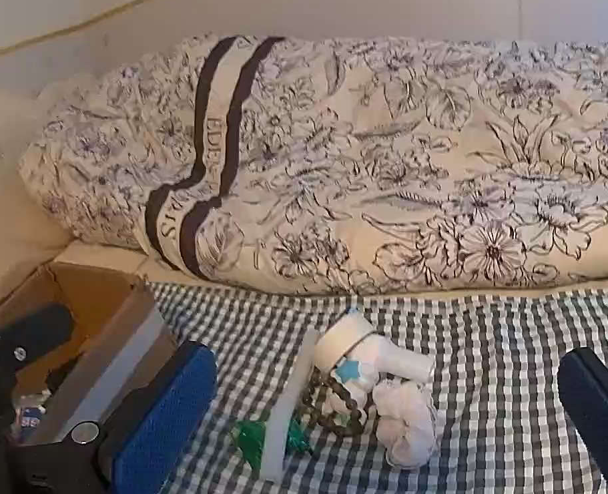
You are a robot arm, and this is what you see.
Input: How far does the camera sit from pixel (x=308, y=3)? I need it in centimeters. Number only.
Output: 111.8
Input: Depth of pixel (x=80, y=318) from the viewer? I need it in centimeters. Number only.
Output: 56.9
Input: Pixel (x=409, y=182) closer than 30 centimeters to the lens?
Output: no
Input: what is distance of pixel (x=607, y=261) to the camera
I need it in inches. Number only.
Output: 16.6
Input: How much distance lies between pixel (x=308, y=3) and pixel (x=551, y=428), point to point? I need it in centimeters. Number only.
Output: 124.9
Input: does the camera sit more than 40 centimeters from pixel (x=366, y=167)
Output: yes
